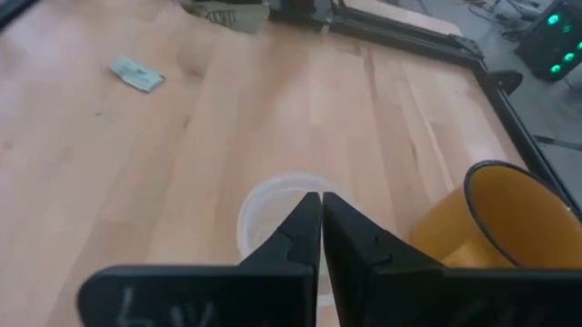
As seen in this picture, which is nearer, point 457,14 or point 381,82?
point 381,82

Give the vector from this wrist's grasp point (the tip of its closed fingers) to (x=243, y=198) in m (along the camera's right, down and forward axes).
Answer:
(-0.056, 0.015, 0.177)

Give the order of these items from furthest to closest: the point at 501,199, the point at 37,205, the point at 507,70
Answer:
1. the point at 507,70
2. the point at 501,199
3. the point at 37,205

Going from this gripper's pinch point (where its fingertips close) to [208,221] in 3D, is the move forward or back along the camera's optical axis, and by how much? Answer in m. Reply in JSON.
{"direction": "forward", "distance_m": 0.154}

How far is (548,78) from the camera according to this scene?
115.99 inches

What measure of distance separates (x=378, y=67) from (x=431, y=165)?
0.669 feet

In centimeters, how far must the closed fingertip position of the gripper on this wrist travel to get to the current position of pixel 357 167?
25.1

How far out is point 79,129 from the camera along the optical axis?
0.287 metres

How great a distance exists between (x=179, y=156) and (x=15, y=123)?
0.493 feet

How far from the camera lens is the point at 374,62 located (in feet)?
1.658

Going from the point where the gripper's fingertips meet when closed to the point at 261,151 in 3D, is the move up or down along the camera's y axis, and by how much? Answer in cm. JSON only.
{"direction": "up", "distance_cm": 3.2}

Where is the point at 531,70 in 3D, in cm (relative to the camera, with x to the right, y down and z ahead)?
(249.5, -96.1, 301.6)

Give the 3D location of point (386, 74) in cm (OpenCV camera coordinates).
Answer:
(16.2, -14.8, 49.1)

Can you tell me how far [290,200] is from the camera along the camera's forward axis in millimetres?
263

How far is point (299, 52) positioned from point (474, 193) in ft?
1.053

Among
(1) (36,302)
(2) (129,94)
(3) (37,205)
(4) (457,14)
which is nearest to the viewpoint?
(1) (36,302)

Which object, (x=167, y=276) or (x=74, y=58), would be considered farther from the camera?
(x=74, y=58)

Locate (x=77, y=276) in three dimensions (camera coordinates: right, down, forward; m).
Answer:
(-0.154, 0.082, 0.211)

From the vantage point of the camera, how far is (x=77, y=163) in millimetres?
266

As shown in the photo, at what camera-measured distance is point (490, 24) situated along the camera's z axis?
3508 millimetres

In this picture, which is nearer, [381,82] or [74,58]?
[74,58]

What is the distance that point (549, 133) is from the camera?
233.9 centimetres

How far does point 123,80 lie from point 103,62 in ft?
0.131

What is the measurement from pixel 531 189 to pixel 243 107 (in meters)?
0.309

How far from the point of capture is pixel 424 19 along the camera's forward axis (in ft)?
2.129

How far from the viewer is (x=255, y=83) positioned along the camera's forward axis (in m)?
0.395

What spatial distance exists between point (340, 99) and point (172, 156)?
0.794 feet
